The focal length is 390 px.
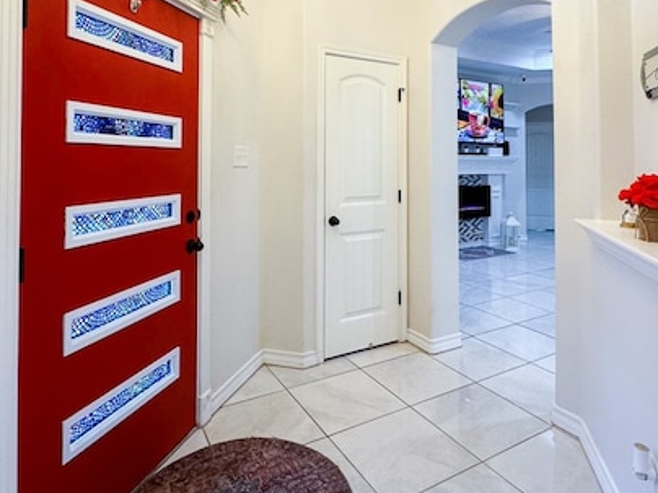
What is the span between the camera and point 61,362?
145cm

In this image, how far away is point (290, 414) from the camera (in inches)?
92.9

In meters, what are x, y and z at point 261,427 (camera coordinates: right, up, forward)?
(-0.35, -0.94, 2.24)

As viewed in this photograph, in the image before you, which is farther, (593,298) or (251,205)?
(251,205)

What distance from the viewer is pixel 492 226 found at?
771 centimetres

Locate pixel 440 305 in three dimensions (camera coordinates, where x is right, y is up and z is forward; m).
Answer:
(0.88, -0.43, 3.11)

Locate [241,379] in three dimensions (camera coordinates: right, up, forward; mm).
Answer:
(-555, -837, 2681)

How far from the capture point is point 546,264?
244 inches

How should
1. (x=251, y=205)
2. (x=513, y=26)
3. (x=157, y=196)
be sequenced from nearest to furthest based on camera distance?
(x=157, y=196) < (x=251, y=205) < (x=513, y=26)

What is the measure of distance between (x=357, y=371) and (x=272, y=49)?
2343mm

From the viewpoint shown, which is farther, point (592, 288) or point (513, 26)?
point (513, 26)

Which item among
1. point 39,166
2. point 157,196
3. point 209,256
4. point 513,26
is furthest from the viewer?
point 513,26

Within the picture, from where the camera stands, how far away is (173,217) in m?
1.95

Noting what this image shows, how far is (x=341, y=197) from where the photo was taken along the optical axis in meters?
2.91

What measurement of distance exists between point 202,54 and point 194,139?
462 mm

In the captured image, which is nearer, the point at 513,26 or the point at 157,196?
the point at 157,196

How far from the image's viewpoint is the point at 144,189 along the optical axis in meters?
1.74

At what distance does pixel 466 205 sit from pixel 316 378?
5.55m

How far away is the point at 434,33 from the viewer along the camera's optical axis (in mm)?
2767

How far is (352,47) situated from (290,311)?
1981 millimetres

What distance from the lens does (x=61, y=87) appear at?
1.32 metres

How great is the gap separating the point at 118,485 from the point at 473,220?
23.2 feet

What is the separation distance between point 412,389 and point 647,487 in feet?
4.36
